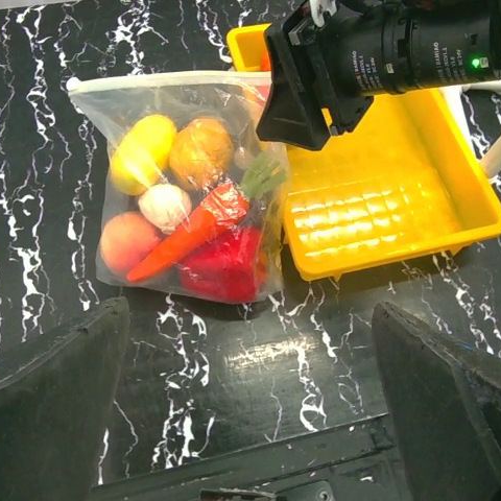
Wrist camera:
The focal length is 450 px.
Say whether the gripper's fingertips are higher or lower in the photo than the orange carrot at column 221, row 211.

The gripper's fingertips are lower in the photo.

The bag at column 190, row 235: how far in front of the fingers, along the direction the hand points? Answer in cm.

Estimated 21.8 centimetres.

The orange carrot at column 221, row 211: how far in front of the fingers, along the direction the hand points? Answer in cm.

Estimated 23.8 centimetres.

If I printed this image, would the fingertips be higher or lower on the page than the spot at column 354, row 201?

The fingertips are lower in the image.

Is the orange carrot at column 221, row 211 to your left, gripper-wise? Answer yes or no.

yes

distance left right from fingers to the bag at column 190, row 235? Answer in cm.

Should be 6.1 centimetres left.

